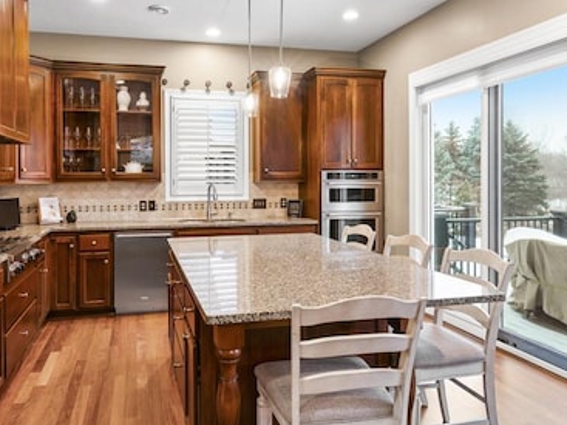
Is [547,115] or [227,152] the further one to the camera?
[227,152]

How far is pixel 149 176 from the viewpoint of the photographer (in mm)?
4820

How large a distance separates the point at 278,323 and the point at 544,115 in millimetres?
2666

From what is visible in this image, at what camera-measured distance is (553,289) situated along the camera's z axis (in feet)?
12.2

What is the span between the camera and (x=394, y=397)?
67.2 inches

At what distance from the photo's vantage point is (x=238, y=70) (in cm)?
526

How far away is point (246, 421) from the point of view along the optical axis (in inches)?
82.9

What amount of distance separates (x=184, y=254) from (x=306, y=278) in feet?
2.94

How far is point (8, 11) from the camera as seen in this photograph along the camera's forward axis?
8.74ft

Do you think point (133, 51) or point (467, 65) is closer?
point (467, 65)

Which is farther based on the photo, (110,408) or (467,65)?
(467,65)

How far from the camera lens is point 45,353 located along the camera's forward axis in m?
3.52

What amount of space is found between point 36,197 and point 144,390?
275 centimetres

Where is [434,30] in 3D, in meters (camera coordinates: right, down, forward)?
(1.38, -1.69, 4.23)

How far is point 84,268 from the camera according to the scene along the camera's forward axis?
4.34 metres

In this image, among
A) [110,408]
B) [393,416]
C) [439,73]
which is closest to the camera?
[393,416]

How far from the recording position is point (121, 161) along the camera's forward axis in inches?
191

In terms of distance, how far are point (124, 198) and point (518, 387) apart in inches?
155

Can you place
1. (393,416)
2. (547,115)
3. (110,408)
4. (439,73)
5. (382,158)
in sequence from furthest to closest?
(382,158)
(439,73)
(547,115)
(110,408)
(393,416)

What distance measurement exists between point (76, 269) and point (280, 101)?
277 cm

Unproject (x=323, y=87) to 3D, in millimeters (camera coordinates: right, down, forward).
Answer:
(418, -1359, 4896)

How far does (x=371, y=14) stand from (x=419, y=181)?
1.69 m

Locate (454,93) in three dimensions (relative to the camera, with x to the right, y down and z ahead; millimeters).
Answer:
(1506, -1073, 4154)
